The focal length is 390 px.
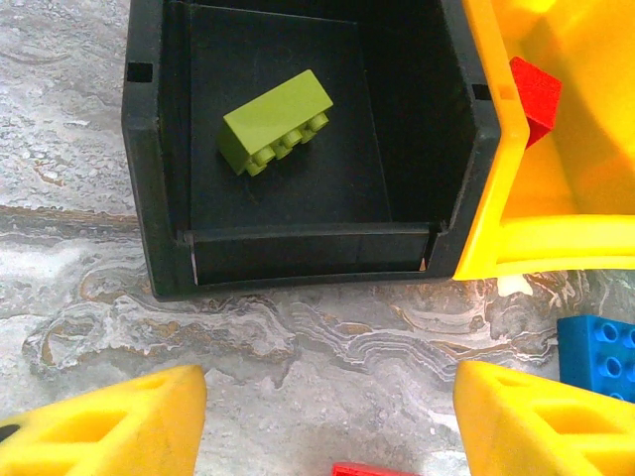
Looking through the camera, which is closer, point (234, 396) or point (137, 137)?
point (137, 137)

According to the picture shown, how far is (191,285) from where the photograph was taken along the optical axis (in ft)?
0.45

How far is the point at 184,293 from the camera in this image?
0.14 meters

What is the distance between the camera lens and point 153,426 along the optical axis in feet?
0.22

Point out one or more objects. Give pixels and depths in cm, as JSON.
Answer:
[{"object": "red brick", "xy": [535, 94], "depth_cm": 20.8}, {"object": "lime brick", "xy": [275, 121], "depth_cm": 16.6}, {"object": "yellow bin", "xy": [496, 198], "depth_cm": 14.6}, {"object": "black bin", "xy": [159, 198], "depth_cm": 11.6}]

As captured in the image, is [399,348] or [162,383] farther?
[399,348]

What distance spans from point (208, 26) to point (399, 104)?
0.380ft

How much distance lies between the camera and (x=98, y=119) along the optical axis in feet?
0.61

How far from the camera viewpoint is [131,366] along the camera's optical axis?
155 mm

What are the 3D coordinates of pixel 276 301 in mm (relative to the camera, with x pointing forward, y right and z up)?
(177, -21, -29)

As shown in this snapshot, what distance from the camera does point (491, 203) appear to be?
147mm

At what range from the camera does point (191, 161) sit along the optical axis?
185mm

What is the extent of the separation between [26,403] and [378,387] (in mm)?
139

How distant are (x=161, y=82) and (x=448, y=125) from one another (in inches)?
4.01

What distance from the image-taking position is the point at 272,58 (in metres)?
0.22

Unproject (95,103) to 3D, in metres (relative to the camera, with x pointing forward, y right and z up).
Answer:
(0.187, -0.110, 0.066)

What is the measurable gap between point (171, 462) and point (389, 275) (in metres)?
0.10

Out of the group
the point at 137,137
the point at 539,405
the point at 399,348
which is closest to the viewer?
the point at 539,405
